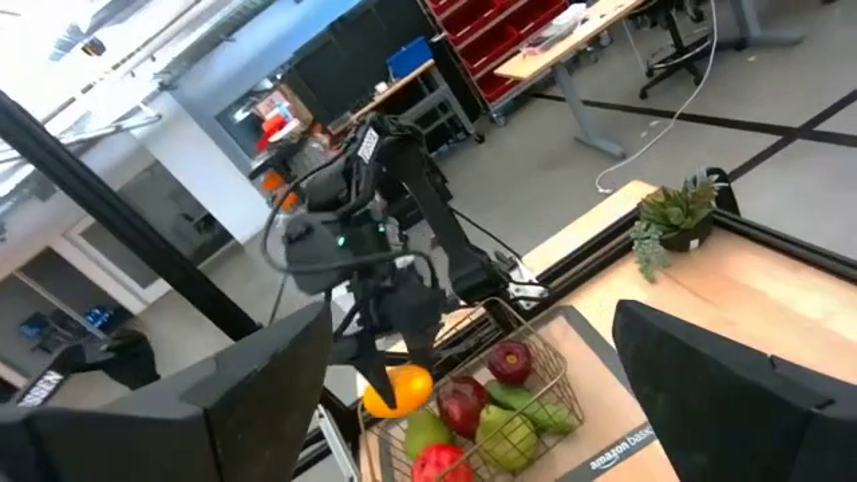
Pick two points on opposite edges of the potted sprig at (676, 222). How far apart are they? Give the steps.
Real span ≈ 10.5 cm
Endpoints: (653, 193), (695, 246)
Span in the image = √((695 - 653)² + (246 - 193)²) = 68 px
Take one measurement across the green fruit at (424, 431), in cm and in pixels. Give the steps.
Real span ≈ 6.4 cm
Endpoints: (404, 440), (444, 423)
Span in the image = √((444 - 404)² + (440 - 423)²) = 43 px
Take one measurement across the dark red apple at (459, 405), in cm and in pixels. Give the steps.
Real span ≈ 7.9 cm
Endpoints: (451, 427), (470, 376)
Span in the image = √((470 - 451)² + (427 - 376)²) = 54 px
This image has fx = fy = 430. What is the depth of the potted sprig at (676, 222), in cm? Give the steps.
Distance from the camera = focal length · real span / span in the image = 430 · 10.5 / 68 = 66.4 cm
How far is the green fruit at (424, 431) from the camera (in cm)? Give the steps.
Distance from the camera = focal length · real span / span in the image = 430 · 6.4 / 43 = 64.0 cm
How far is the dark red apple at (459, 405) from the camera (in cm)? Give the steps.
Distance from the camera = focal length · real span / span in the image = 430 · 7.9 / 54 = 62.9 cm
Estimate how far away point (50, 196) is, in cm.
453.3
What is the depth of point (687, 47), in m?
2.95
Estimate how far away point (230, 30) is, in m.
4.49
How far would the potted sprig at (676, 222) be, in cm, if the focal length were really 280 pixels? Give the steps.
Distance from the camera = focal length · real span / span in the image = 280 · 10.5 / 68 = 43.2 cm
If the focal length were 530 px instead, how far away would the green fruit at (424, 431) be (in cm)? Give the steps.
Distance from the camera = focal length · real span / span in the image = 530 · 6.4 / 43 = 78.9 cm
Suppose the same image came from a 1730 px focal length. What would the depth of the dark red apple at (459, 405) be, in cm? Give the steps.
Distance from the camera = focal length · real span / span in the image = 1730 · 7.9 / 54 = 253.1 cm
